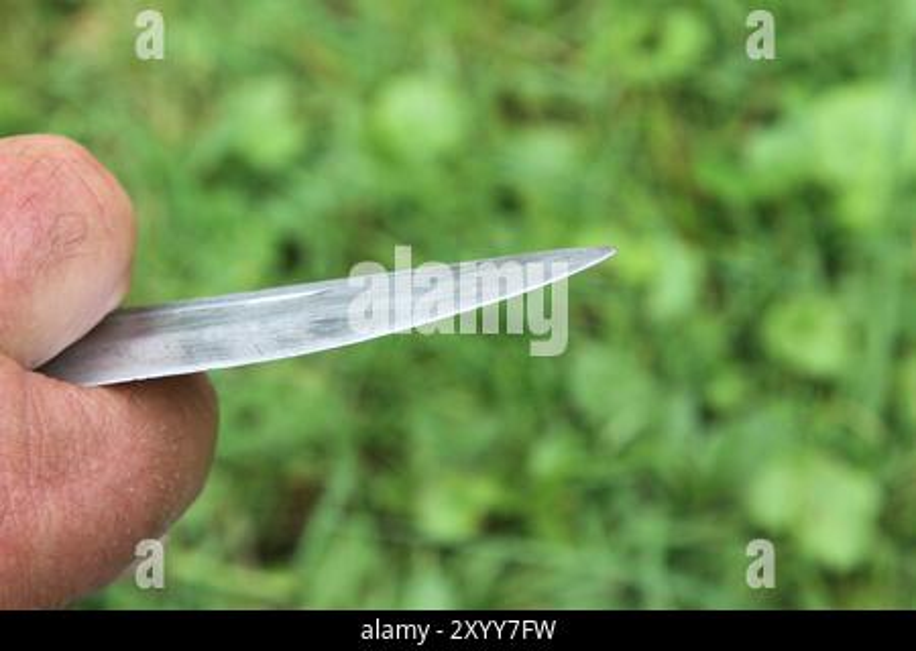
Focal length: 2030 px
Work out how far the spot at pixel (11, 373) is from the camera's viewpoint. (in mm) 180
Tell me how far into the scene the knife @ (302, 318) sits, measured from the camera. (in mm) 193
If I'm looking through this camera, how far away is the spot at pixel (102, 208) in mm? 191
